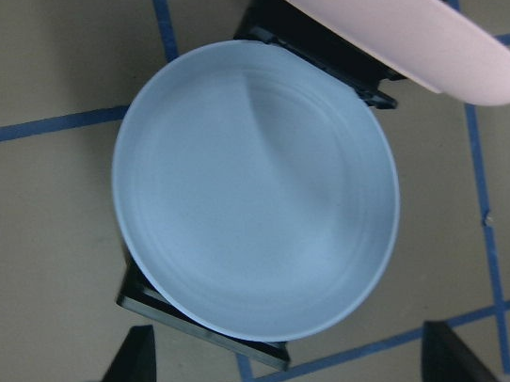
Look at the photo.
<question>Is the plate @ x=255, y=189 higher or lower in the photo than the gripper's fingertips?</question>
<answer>higher</answer>
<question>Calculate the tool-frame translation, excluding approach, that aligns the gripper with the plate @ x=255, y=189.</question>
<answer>left 1.0 cm, up 3.0 cm</answer>
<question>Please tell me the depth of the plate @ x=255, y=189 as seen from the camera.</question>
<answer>32.5 cm</answer>
